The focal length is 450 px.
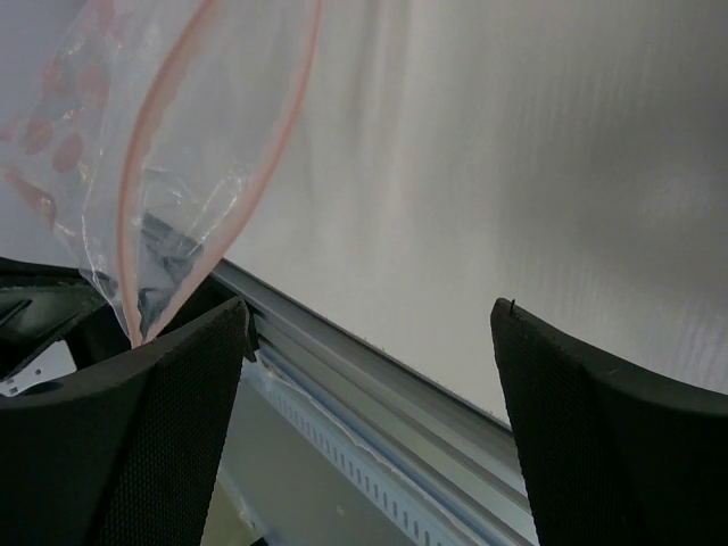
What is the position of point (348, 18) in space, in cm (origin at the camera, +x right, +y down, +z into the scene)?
(-1.1, -13.1, 22.4)

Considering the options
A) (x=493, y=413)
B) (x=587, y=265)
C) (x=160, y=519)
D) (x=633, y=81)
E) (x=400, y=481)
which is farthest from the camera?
(x=400, y=481)

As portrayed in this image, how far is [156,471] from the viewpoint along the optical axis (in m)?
0.092

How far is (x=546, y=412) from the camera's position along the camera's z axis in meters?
0.106

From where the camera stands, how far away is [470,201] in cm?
19.9

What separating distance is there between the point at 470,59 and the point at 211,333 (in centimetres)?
14.5

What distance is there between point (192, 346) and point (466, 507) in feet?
0.740

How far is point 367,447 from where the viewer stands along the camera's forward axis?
0.336 meters

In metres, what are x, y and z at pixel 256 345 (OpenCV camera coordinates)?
(-0.118, 0.072, 0.465)

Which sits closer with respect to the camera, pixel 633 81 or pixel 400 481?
pixel 633 81

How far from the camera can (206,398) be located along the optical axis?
11.3cm

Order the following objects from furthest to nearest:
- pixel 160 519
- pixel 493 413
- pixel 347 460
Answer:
pixel 347 460
pixel 493 413
pixel 160 519

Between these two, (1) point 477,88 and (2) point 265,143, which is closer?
(1) point 477,88

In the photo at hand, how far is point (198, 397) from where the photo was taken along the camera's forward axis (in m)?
0.108

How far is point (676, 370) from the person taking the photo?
0.497ft

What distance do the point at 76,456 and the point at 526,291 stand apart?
0.167 meters

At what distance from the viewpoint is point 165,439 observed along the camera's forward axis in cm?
9.4

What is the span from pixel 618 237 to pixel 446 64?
99mm

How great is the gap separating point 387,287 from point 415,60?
0.123 metres

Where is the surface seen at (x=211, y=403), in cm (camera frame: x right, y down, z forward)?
(-4.1, 3.3, 11.5)

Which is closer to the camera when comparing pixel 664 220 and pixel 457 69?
pixel 664 220

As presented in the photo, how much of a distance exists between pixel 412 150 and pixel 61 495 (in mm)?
189

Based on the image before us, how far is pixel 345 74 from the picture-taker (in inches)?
9.42
